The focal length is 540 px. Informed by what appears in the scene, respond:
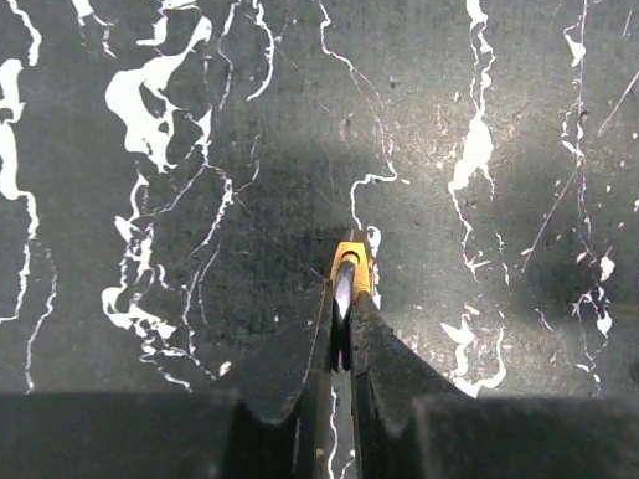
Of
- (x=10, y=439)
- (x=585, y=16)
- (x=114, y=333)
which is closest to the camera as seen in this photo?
(x=10, y=439)

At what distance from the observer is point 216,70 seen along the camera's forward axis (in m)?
0.20

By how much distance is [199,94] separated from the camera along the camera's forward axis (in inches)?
7.98

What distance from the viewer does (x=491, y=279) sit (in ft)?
0.67

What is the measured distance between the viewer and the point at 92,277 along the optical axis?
21.4cm

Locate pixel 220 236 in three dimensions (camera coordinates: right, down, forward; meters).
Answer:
(-0.038, -0.001, 0.209)

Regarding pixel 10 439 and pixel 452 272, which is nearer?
pixel 10 439

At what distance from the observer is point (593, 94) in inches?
7.61

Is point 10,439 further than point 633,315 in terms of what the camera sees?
No

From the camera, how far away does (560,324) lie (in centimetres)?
20.5

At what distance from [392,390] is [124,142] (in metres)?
0.16

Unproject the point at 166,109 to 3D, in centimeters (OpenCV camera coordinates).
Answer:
(-5.7, -4.9, 20.4)

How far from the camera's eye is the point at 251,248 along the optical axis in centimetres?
20.9

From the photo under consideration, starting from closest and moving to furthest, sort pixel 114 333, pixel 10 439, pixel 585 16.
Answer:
pixel 10 439 < pixel 585 16 < pixel 114 333

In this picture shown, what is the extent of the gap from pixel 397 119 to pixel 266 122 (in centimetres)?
4.9

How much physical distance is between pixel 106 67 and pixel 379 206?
0.376ft

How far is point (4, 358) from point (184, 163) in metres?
0.11

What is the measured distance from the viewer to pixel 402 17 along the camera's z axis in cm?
19.4

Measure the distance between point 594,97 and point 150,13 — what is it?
0.17 meters

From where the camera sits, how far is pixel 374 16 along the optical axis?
7.68 inches

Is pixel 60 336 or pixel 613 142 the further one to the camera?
pixel 60 336

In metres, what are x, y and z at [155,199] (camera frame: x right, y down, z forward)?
(-0.062, -0.015, 0.209)

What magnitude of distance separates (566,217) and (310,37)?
0.386 feet
